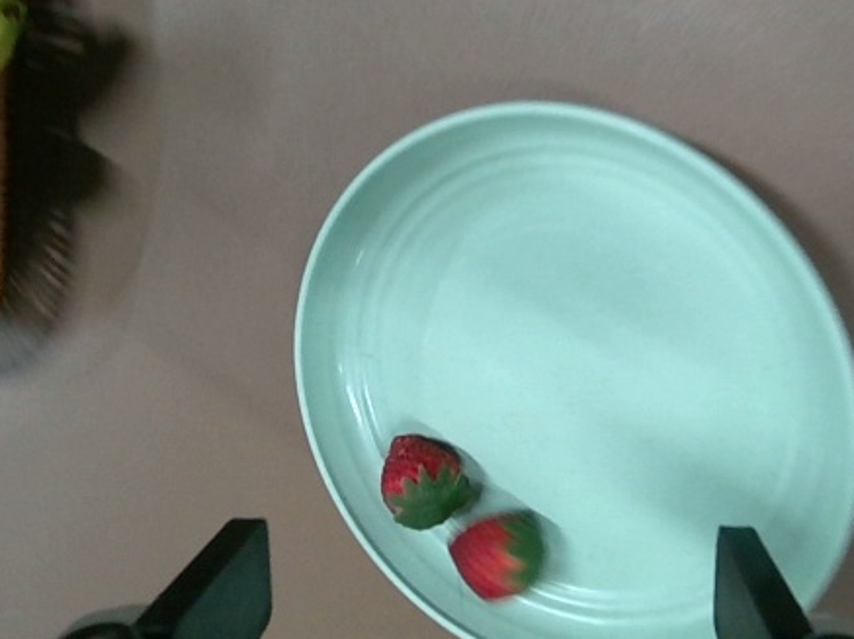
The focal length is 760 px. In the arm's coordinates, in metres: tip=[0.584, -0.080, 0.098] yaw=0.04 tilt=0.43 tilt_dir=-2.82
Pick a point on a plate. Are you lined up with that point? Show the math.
Plate: at (653, 311)
Spot straight below the gripper: (630, 410)
Gap right in the picture ~ 0.007 m
Gap up in the picture ~ 0.035 m
Picture right, in the arm's axes = (cos(yaw), sin(yaw)) = (cos(0.04), sin(0.04)) = (0.999, 0.040)
Picture up, in the arm's axes = (-sin(yaw), cos(yaw)) = (-0.040, 0.999)
Move = gap right * picture right + gap up * picture up = 0.007 * (0.999, 0.040) + 0.035 * (-0.040, 0.999) = (0.006, 0.035) m
Target = tip + move = (0.584, -0.080) + (0.006, 0.035) = (0.590, -0.045) m
Length of the move = sqrt(0.006**2 + 0.035**2) = 0.036 m
Lined up (within 0.02 m)? 0.036 >= 0.02, so no
